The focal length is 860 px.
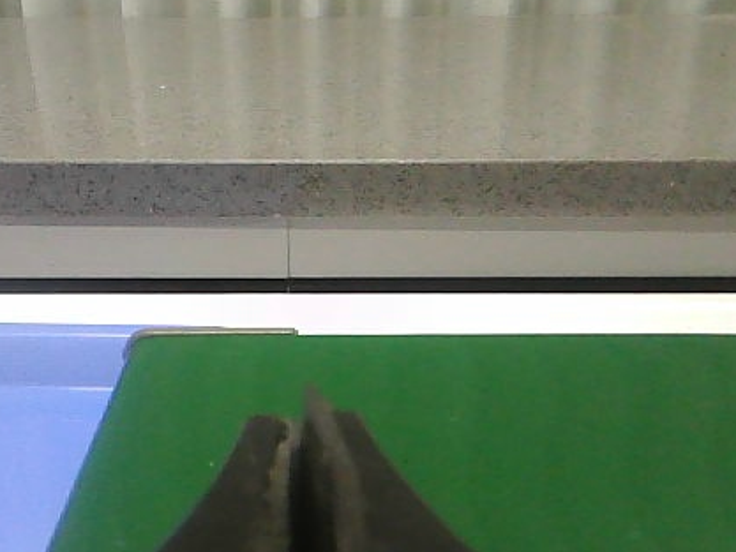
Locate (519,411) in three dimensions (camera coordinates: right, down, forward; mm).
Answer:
(59, 54, 348)

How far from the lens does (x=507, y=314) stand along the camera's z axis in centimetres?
56.9

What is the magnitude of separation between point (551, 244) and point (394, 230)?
4.14 inches

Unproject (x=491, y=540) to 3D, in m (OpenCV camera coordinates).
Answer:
(0.039, 0.085, 0.284)

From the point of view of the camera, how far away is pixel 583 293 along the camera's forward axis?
59.6 centimetres

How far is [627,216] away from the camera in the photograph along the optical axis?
1.905 ft

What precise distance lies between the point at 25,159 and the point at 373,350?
29.6 cm

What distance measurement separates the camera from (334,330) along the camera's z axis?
21.53 inches

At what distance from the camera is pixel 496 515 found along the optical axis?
0.294 meters

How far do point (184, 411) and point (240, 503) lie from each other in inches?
10.26

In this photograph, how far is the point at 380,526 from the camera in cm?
8.5

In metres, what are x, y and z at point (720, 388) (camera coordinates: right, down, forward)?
(0.142, 0.046, 0.366)

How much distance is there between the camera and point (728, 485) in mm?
311

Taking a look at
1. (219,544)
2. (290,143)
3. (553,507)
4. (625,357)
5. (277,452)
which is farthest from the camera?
(290,143)

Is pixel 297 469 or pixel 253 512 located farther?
pixel 297 469

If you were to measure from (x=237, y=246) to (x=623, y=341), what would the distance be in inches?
10.93

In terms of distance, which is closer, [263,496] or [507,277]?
[263,496]

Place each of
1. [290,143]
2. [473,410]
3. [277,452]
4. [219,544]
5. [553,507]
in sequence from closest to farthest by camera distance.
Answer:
1. [219,544]
2. [277,452]
3. [553,507]
4. [473,410]
5. [290,143]

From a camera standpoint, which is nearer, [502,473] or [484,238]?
[502,473]

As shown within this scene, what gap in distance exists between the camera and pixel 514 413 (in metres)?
0.348

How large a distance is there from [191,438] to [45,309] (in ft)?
0.917

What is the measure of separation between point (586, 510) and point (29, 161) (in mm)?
412

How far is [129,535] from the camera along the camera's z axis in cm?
28.0
